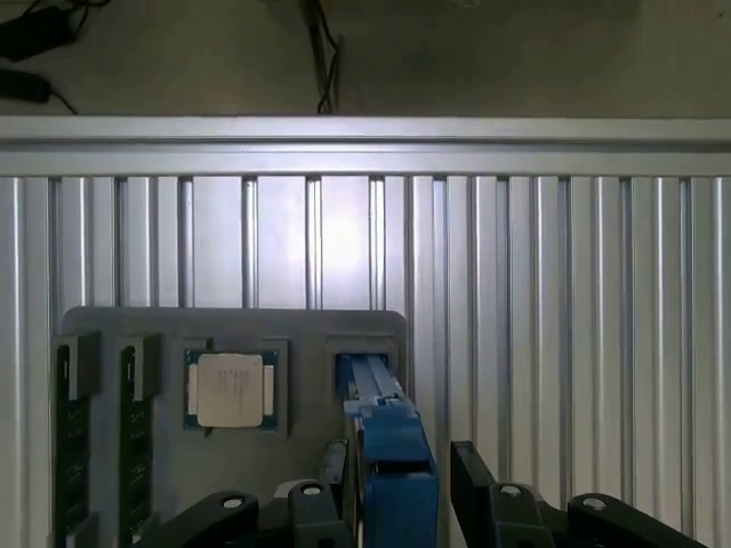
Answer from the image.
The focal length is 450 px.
Question: What's the depth to the tray near column 160, row 329?
(1) 48.5 centimeters
(2) 26.6 centimeters
Answer: 2

Question: Is the surface at column 248, row 421 less than 10 centimeters from the camera?
(1) No
(2) Yes
Answer: 1

Question: Work out how far the surface at column 709, row 248 is from the tray near column 160, row 329.
(1) 64.6 centimeters
(2) 35.0 centimeters
Answer: 2

Question: Next, the distance between the surface at column 511, row 402 and the surface at column 27, row 347.
(1) 15.8 centimeters
(2) 30.1 centimeters
Answer: 2

Question: Based on this photo, what's the distance between the surface at column 248, row 421 and the surface at column 23, row 163?
(1) 104.8 centimeters
(2) 20.9 centimeters
(3) 35.7 centimeters
(4) 61.2 centimeters
Answer: 2

